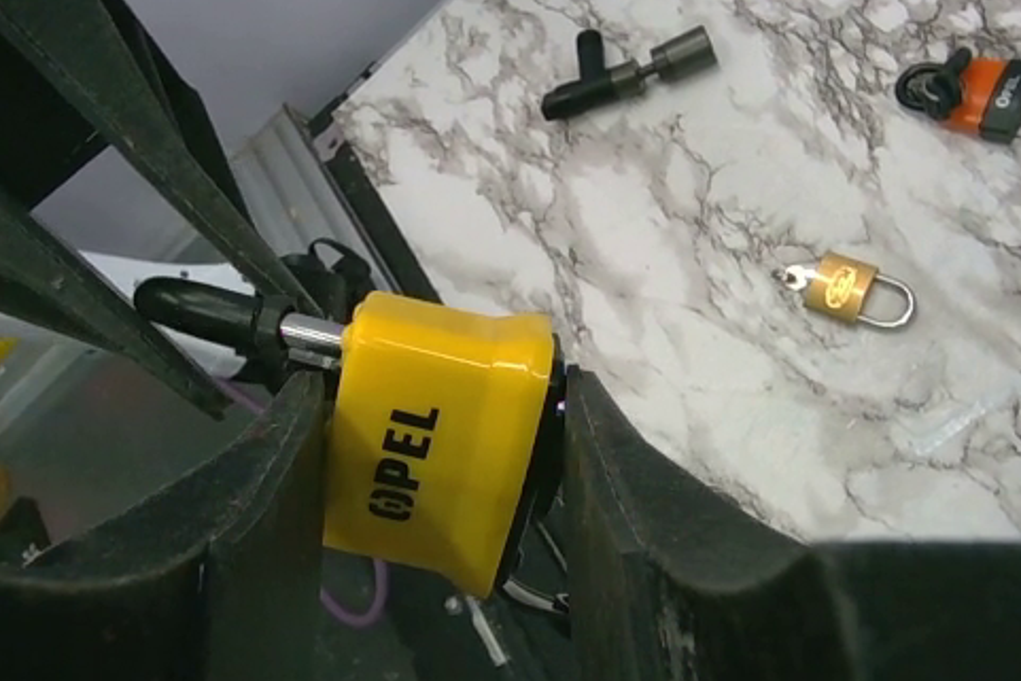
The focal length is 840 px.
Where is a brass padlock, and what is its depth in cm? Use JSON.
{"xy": [835, 285], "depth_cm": 48.4}
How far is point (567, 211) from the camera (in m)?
0.607
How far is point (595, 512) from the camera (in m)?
0.084
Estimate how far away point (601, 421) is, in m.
0.114
